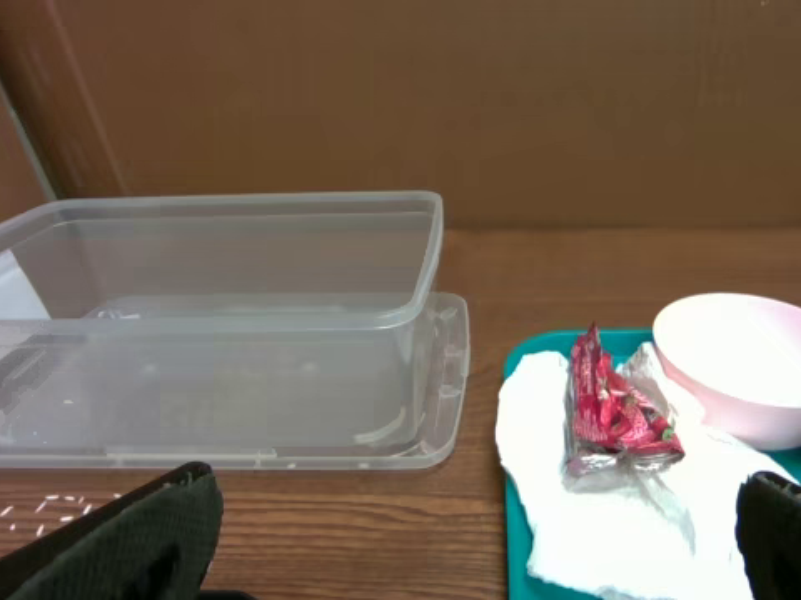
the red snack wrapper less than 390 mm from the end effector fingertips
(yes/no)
yes
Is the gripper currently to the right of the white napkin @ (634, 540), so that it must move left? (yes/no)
no
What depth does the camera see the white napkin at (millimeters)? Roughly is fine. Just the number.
255
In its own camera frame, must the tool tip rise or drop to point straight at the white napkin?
down
